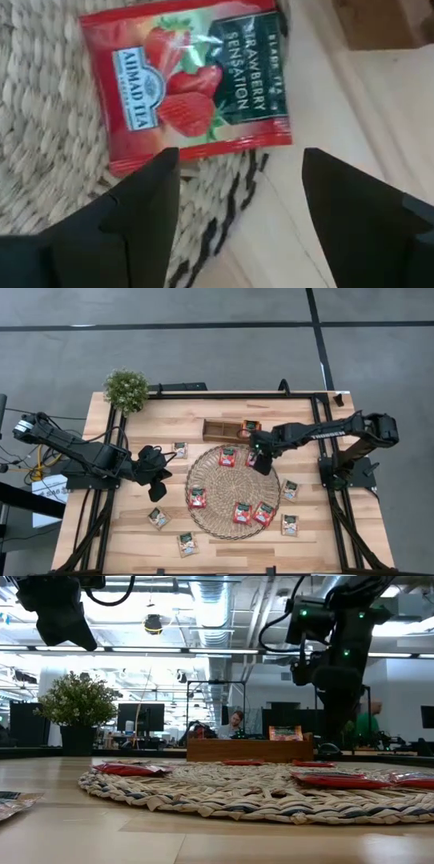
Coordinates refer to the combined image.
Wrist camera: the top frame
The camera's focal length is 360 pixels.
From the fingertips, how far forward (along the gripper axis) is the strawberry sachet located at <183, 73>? Approximately 1.5 inches
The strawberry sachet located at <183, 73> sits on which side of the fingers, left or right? Left
